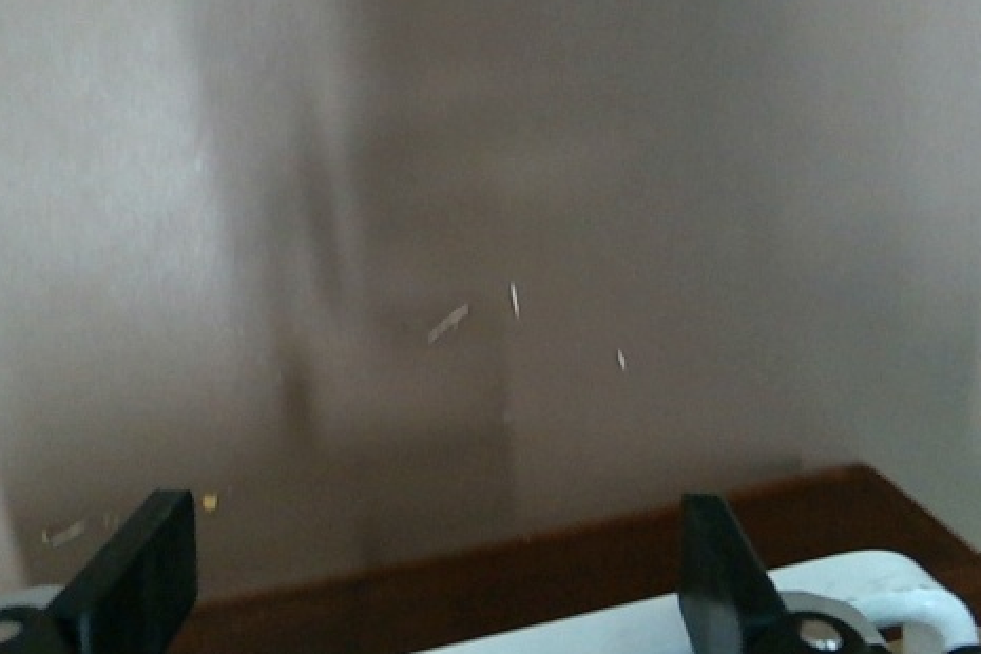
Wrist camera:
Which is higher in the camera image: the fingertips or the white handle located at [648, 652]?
In the camera image, the fingertips appear higher than the white handle located at [648, 652].
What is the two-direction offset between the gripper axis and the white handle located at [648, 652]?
Move 1.8 inches to the right and 1.5 inches down.
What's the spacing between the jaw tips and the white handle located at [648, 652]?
It measures 2.4 inches.
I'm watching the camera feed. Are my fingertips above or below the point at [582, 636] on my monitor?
The fingertips appear above the point at [582, 636] in the picture.
